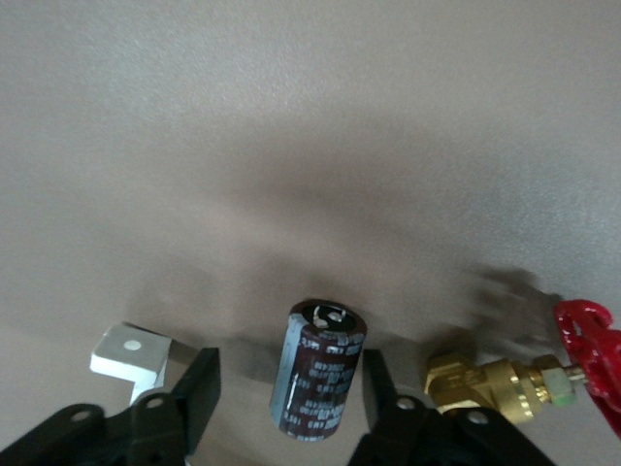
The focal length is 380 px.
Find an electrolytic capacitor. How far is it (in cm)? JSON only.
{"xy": [324, 339], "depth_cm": 13.2}
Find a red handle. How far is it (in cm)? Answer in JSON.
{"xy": [589, 339], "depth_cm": 12.1}
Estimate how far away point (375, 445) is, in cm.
8.8
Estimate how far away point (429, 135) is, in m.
0.140
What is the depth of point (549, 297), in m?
0.154
